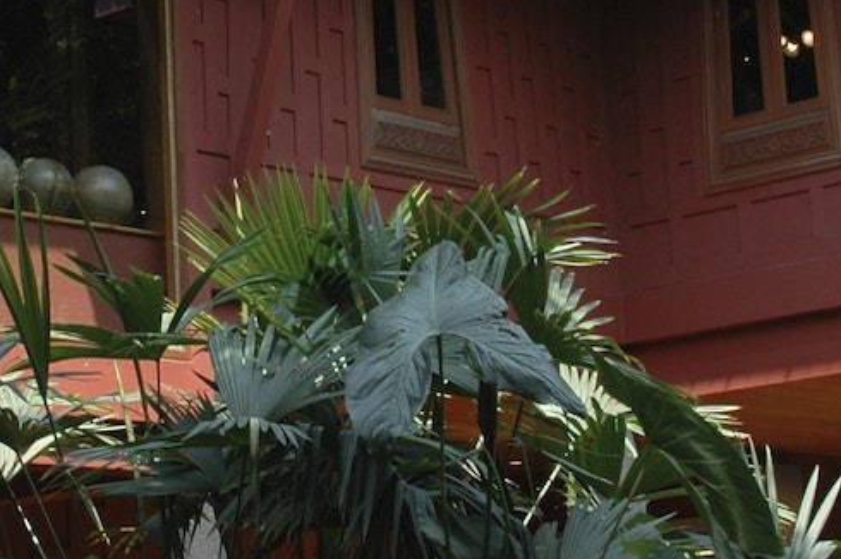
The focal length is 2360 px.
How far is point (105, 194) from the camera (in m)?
10.906
